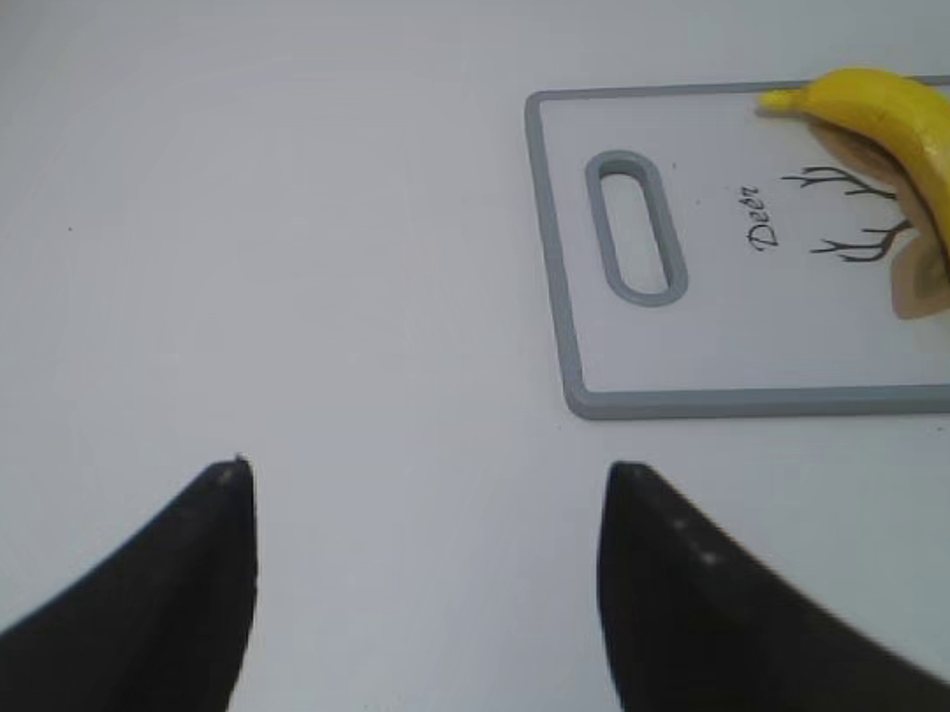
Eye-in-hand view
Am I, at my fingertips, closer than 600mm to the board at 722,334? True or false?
True

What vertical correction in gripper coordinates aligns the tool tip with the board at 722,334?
86mm down

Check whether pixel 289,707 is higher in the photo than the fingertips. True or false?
False

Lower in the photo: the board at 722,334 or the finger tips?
The finger tips

